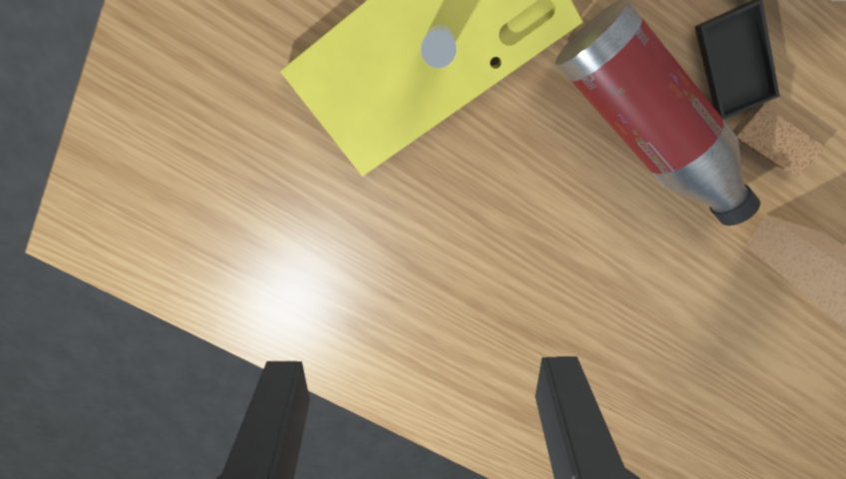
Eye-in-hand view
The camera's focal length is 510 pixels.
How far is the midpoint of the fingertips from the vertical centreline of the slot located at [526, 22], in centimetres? 9.7 cm
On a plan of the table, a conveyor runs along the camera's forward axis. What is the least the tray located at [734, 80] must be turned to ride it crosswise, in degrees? 65 deg
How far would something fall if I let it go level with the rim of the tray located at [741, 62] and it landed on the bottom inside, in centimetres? 0.8 cm
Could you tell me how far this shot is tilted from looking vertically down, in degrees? 25 deg
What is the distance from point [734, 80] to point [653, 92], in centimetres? 9.4 cm
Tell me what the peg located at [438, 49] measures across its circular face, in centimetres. 2.0 cm
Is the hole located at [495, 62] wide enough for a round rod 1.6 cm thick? No
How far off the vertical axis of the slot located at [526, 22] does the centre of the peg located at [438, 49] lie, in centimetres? 5.9 cm
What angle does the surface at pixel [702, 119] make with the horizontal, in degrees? 32 deg
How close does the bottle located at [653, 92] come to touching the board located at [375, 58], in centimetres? 0.6 cm
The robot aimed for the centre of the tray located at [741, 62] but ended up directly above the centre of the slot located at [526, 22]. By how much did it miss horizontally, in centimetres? 15.4 cm
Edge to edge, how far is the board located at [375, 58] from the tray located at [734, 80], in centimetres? 8.2 cm
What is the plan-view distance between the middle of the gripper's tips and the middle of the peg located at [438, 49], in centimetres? 6.4 cm
